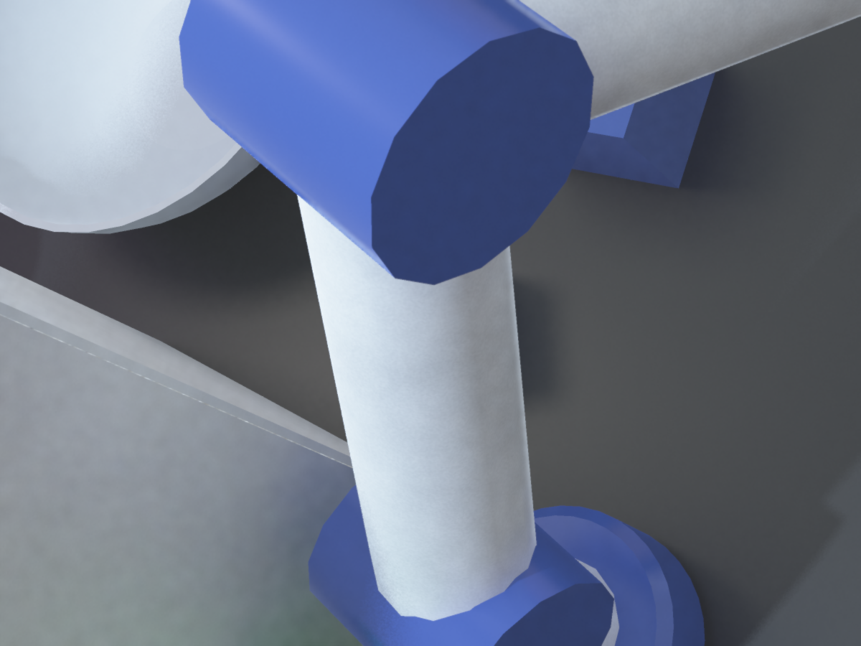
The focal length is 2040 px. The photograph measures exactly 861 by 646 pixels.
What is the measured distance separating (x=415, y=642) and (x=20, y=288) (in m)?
0.165

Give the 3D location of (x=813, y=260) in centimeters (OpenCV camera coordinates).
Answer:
(12.7, -2.1, 67.4)

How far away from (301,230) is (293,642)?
7.52 inches

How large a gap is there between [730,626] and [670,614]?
1.28 inches

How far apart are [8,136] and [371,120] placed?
0.447 meters

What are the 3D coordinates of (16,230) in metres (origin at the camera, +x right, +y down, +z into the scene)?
(-0.172, -0.038, 0.846)

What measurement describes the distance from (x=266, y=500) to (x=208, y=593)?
32 mm

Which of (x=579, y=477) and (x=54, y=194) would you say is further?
(x=54, y=194)

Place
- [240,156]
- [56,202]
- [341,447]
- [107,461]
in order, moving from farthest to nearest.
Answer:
[56,202] > [240,156] > [341,447] > [107,461]

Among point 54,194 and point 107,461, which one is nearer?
point 107,461

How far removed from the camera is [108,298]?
2.665 ft

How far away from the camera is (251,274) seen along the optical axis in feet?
2.566

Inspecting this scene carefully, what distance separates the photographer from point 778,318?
0.674 metres

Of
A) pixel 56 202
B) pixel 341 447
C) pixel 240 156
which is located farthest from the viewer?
pixel 56 202

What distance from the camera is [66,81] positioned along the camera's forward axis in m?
0.836

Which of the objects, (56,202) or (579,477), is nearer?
(579,477)

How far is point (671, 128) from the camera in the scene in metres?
0.691

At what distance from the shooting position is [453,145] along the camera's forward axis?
1.337ft

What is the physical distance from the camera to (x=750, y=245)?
68.7 cm

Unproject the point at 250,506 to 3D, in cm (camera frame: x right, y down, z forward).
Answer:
(-5.3, 5.4, 59.8)

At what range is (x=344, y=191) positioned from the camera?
1.336 ft

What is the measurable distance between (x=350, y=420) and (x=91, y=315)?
21.4 centimetres

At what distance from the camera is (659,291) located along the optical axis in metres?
0.698
